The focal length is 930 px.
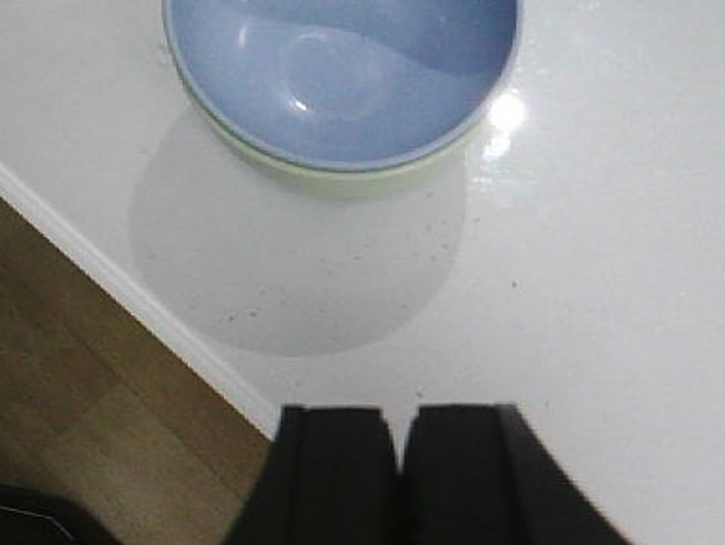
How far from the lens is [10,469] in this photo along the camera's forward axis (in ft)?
3.509

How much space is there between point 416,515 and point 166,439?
3.382 feet

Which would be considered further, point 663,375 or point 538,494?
point 663,375

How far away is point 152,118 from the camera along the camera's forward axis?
1.339ft

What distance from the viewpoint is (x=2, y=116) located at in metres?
0.406

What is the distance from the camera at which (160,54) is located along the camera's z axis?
0.421 m

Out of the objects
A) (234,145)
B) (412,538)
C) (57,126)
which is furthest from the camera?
(57,126)

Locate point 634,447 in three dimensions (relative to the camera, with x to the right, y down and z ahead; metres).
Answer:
(0.105, 0.067, 0.362)

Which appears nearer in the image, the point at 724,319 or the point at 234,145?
the point at 234,145

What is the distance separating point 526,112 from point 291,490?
1.124ft

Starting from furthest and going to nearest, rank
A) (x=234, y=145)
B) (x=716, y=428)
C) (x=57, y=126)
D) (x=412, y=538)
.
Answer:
(x=57, y=126) > (x=716, y=428) > (x=234, y=145) > (x=412, y=538)

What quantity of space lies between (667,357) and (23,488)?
87.2cm

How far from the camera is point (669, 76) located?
42.6cm

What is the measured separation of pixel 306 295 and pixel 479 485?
0.283m

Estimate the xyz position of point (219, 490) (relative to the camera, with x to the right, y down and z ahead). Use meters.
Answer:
(-0.160, 0.244, 1.069)

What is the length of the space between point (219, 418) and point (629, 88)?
776 millimetres

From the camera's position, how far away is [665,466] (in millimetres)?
360

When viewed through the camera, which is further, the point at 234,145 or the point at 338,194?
the point at 338,194

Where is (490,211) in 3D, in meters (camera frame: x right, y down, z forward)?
(0.055, -0.026, 0.397)

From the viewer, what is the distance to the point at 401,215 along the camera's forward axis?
395 mm

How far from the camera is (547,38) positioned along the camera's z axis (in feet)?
1.415

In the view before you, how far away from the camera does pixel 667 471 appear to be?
0.359 m

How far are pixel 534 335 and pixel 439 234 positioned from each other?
0.057m
